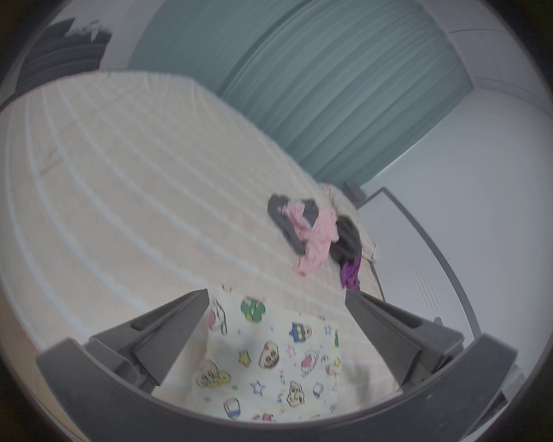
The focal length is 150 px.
[request] From the camera, how far is the spot at pixel (x=149, y=300) in millimeters? A rough figure will do. Number only.
[reply] 152
[request] Tell me the distance from the camera to the spot at pixel (x=321, y=335). Answer in millimeters. A rough figure will do. Number only.
[reply] 280
[request] In this picture, how far from the camera is the spot at pixel (x=293, y=249) in millimeters? A rough figure will do. Number only.
[reply] 463
